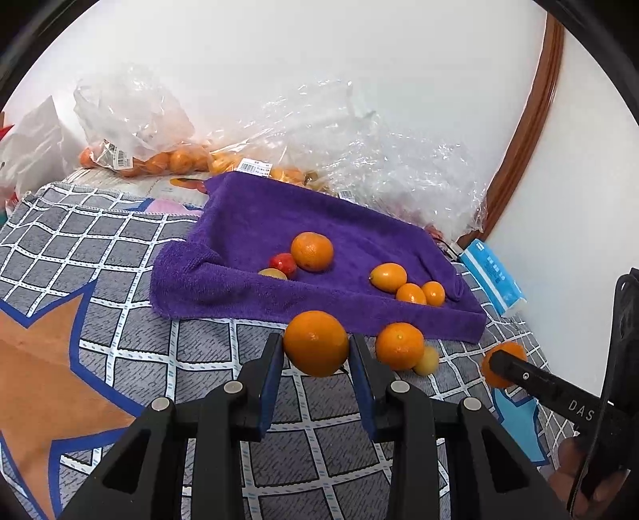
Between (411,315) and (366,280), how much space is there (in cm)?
7.5

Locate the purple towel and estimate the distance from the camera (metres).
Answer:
(256, 224), 0.267 metres

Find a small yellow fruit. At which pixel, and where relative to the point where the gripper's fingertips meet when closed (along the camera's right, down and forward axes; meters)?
(427, 360), offset (0.095, 0.035, 0.053)

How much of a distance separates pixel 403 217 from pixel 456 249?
24.7cm

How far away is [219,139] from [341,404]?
1.314ft

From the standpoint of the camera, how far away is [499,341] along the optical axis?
0.268 meters

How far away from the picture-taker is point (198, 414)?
0.215 feet

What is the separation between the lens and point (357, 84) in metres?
0.359

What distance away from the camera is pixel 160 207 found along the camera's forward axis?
232 millimetres

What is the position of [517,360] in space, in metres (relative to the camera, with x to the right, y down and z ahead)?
(0.150, 0.061, 0.128)

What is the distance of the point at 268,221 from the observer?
11.14 inches

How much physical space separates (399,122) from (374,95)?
81 millimetres

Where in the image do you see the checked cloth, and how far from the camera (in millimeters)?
(120,248), 166 millimeters

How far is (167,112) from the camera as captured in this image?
21.5 centimetres

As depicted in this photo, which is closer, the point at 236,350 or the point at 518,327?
the point at 236,350

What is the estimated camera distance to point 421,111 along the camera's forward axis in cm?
40.9

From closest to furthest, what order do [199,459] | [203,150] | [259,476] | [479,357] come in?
[199,459] < [259,476] < [479,357] < [203,150]

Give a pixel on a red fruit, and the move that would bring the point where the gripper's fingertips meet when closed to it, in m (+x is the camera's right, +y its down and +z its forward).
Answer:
[282, 264], offset (-0.027, -0.046, 0.071)

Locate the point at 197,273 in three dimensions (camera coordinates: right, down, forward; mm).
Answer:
(-73, -3, 141)

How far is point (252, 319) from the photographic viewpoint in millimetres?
173

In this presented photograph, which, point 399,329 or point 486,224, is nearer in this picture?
point 399,329
